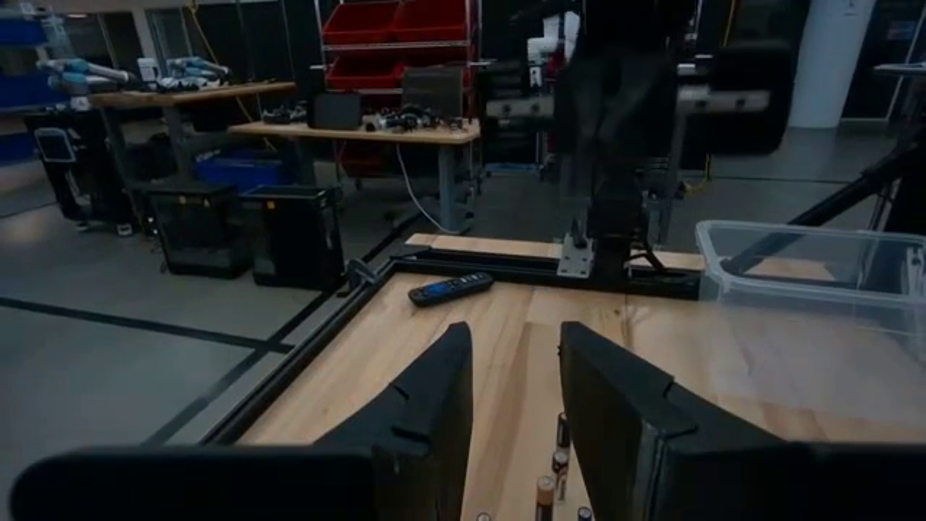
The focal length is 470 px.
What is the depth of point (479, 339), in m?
0.633
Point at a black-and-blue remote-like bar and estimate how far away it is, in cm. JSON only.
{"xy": [449, 290], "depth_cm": 72.9}
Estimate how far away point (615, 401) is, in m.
0.072
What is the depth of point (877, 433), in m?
0.462
